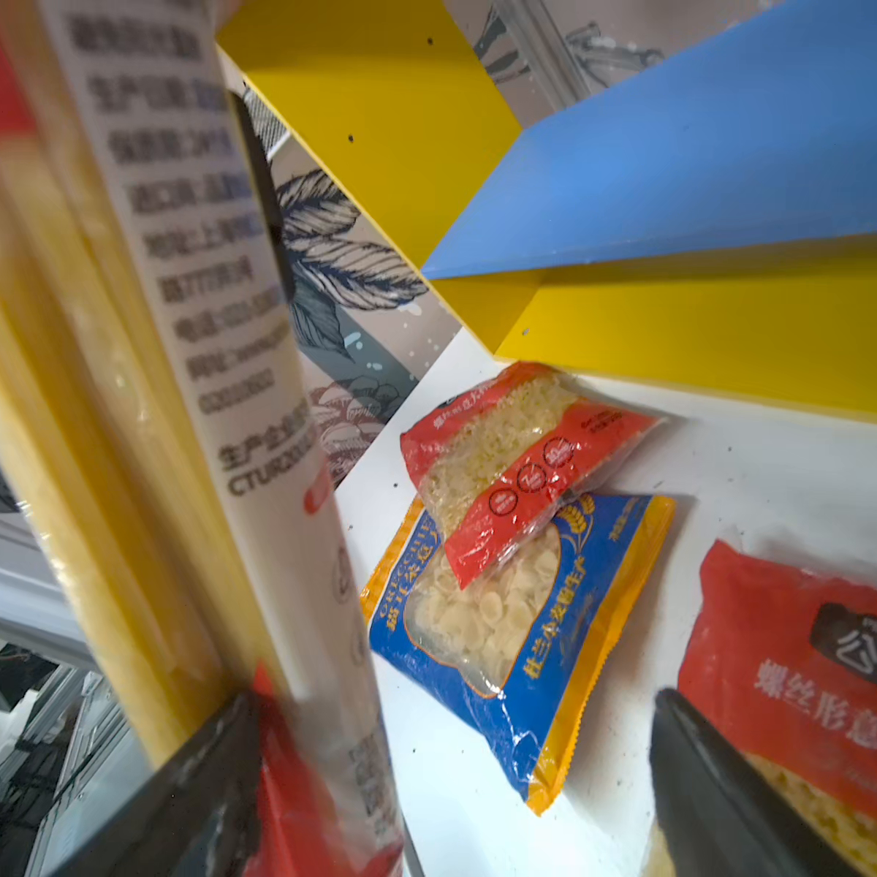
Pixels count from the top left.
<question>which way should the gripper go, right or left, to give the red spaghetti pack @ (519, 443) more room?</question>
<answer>Left</answer>
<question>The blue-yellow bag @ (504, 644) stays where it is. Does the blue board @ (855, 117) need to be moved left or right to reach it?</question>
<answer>Left</answer>
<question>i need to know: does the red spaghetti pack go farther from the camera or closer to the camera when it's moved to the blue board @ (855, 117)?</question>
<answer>Closer</answer>
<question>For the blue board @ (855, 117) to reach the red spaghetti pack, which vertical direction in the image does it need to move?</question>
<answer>Down</answer>
